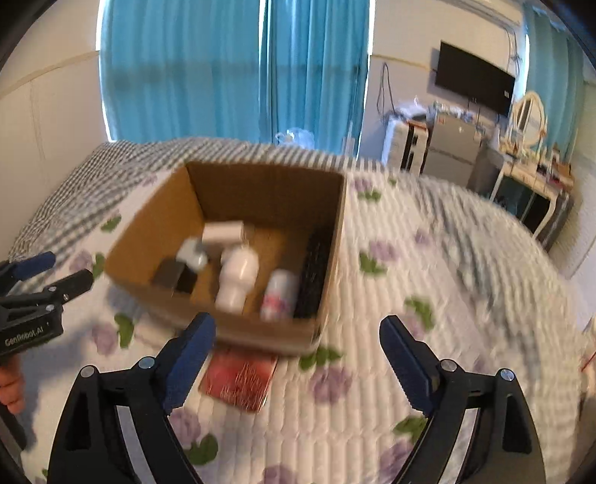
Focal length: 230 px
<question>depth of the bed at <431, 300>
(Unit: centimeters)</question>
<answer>23.6 cm</answer>
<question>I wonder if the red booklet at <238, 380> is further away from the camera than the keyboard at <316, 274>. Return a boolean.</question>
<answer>false</answer>
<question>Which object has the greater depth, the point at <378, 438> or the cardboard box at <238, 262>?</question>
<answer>the cardboard box at <238, 262></answer>
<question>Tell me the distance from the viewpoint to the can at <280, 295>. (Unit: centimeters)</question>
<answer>23.6 cm</answer>
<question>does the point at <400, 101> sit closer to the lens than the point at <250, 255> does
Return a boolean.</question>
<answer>false</answer>
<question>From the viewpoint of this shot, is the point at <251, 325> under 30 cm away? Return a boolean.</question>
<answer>true</answer>
